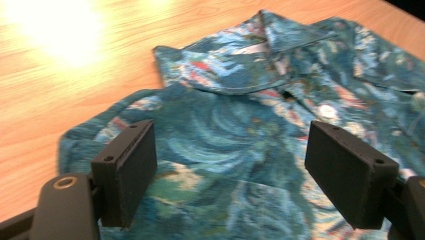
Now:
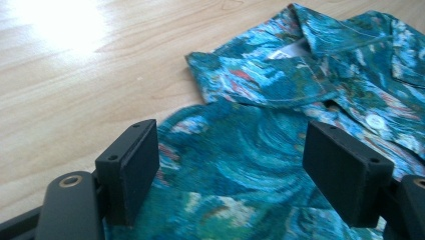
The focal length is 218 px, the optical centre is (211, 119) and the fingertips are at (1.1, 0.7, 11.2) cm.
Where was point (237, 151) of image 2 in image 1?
[190, 130]
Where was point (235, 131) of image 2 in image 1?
[187, 112]
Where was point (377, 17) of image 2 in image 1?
[340, 22]
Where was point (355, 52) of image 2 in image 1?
[317, 52]
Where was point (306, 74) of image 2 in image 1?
[260, 66]
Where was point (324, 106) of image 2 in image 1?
[283, 97]
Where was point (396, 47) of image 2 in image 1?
[358, 50]
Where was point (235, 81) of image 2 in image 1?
[194, 71]
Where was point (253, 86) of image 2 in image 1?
[210, 76]
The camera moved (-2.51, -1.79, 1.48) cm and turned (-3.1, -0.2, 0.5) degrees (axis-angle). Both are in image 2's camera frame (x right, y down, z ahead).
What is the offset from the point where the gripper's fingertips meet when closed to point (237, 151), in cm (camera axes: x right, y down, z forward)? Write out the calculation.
Same point in image 1: (190, 130)
Lens distortion: small
With the camera's turn undone = (190, 130) rotated by (3.1, 0.2, -0.5) degrees = (191, 118)
Parallax in x = 191 - 237 = -46 px
Pixels from centre = 191 - 211 = -20 px
Depth = (focal length × move right - pixels from centre × move ahead) / parallax = (218 × (-2.51) - (-20) × 1.48) / (-46) = (-547.18 - (-29.6)) / (-46) = -517.58 / (-46) = 11.3 cm
Right of the camera = (x - centre x) × depth / focal length = (237 - 211) × 11.3 / 218 = 1.3 cm
Down from the camera = (y - centre y) × depth / focal length = (151 - 119) × 11.3 / 218 = 1.7 cm
Offset = (right, down, depth) - fingertips = (1.3, 1.7, 11.3) - (1.1, 0.7, 11.2) = (0.2, 1.0, 0.1) cm
Between the fingers? yes
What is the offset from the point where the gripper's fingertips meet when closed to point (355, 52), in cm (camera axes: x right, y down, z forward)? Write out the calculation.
Same point in image 1: (317, 52)
Lens distortion: small
With the camera's turn undone = (317, 52) rotated by (3.1, 0.2, -0.5) degrees = (319, 38)
Parallax in x = 319 - 355 = -36 px
Pixels from centre = 319 - 211 = 108 px
Depth = (focal length × move right - pixels from centre × move ahead) / parallax = (218 × (-2.51) - 108 × 1.48) / (-36) = (-547.18 - 159.84) / (-36) = -707.02 / (-36) = 19.6 cm
Right of the camera ≈ 13.1 cm
Down from the camera ≈ -6.1 cm
Offset = (right, down, depth) - fingertips = (13.1, -6.1, 19.6) - (1.1, 0.7, 11.2) = (12.0, -6.8, 8.4) cm
Between the fingers? no
